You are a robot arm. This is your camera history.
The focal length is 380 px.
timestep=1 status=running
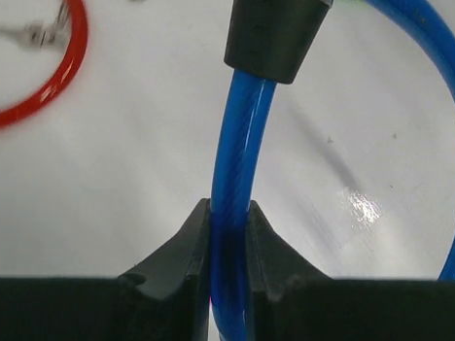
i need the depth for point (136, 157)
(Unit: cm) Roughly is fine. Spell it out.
Twenty-eight centimetres.
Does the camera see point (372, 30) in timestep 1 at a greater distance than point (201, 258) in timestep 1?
Yes.
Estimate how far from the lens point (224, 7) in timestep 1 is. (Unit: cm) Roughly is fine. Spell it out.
Thirty-two centimetres.
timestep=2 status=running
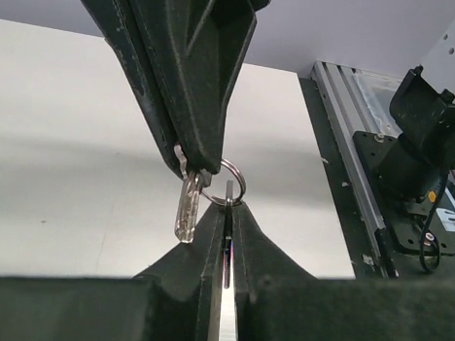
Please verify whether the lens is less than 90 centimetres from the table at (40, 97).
Yes.
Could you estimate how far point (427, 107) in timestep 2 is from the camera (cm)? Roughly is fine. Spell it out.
Thirty-seven centimetres.
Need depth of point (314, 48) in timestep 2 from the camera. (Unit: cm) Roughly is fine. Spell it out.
Sixty-eight centimetres.
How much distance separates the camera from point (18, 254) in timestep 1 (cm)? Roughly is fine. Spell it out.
Twenty-five centimetres.
